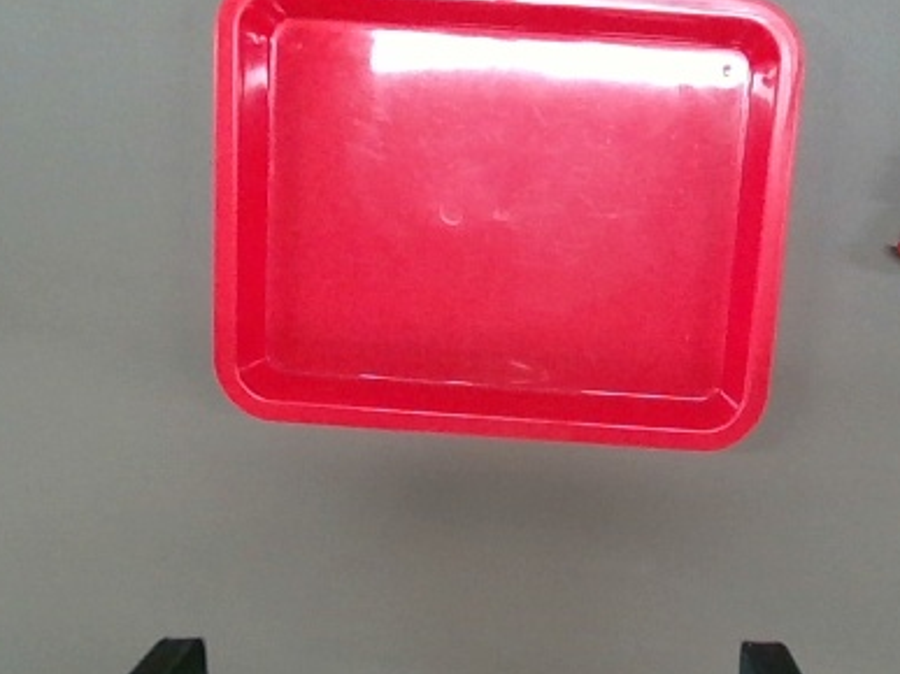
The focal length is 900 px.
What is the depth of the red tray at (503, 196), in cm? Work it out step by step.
Real span ≈ 32.5 cm
Opposite edges: (217, 188), (781, 226)
Apparent span = √((781 - 217)² + (226 - 188)²) = 565 px
Distance from the camera = focal length · real span / apparent span = 900 · 32.5 / 565 = 51.8 cm
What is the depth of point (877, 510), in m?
0.577
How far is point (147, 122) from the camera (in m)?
0.542
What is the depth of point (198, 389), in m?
0.572
